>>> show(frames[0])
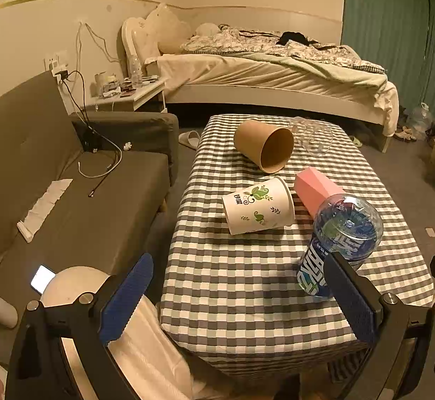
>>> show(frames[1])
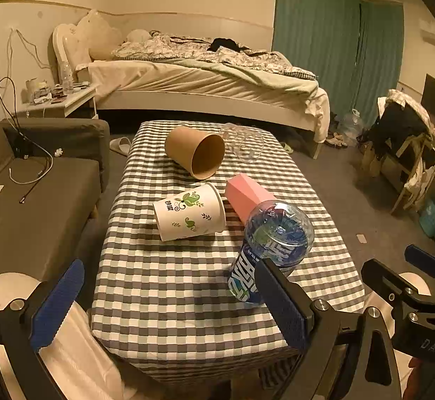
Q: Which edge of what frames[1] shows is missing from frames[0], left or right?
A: right
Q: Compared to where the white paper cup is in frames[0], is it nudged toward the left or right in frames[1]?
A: left
